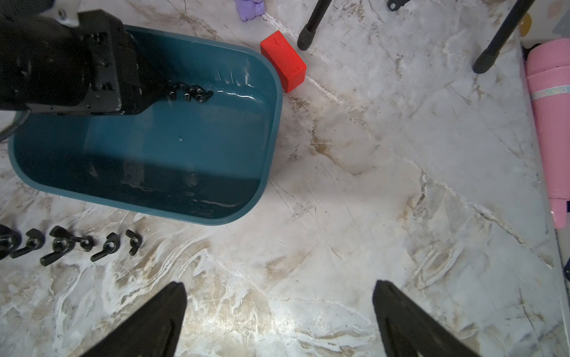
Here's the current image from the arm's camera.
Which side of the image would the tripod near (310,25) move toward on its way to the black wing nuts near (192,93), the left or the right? left
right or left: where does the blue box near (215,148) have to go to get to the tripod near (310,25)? right
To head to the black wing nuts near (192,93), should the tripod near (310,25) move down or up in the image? down
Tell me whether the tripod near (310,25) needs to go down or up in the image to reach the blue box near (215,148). down
